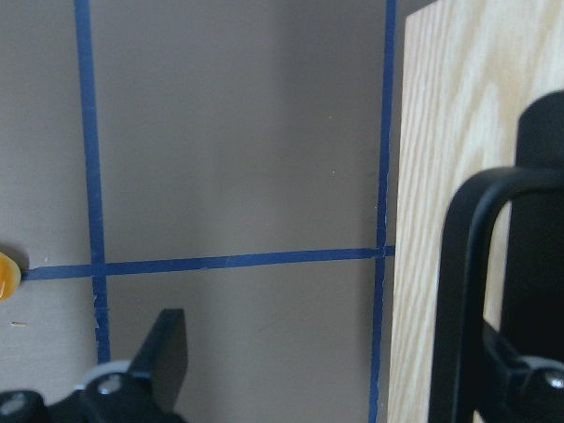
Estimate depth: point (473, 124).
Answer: 16.3 cm
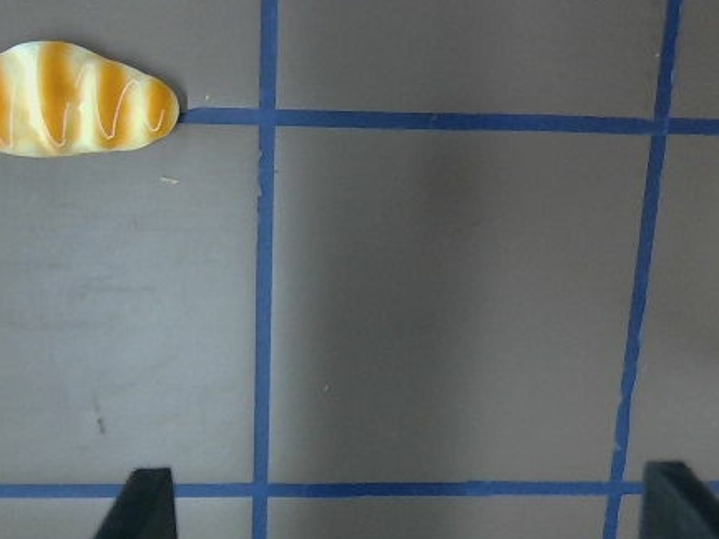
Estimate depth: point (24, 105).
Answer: 42.3 cm
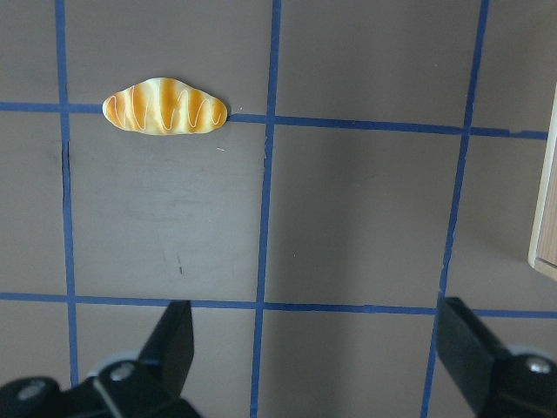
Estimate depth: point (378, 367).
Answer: 56.0 cm
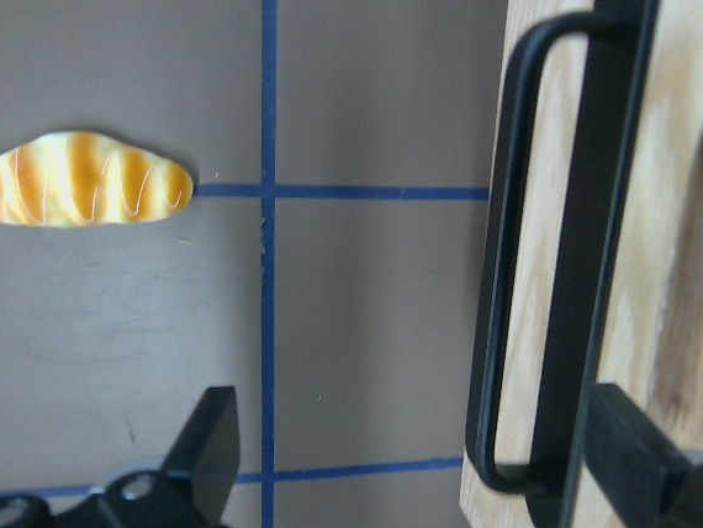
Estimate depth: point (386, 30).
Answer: 39.8 cm
